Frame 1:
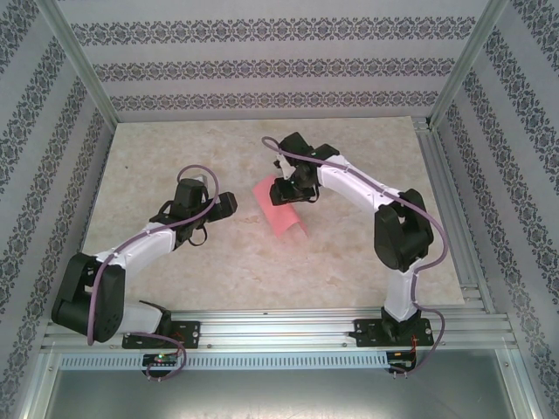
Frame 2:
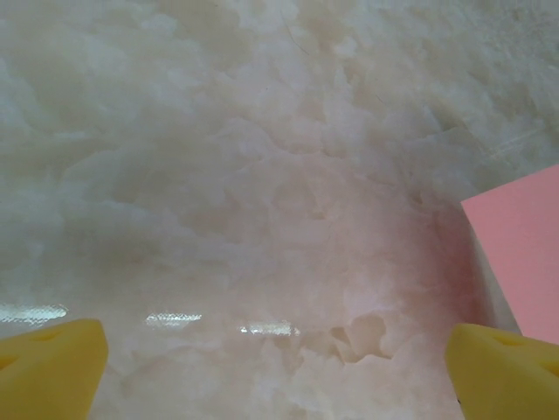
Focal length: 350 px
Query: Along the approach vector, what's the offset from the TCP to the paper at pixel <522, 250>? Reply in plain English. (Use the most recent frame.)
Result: 6.3 cm from the fingertips.
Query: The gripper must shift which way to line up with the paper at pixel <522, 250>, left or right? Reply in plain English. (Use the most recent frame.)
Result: Right for the paper at pixel <522, 250>.
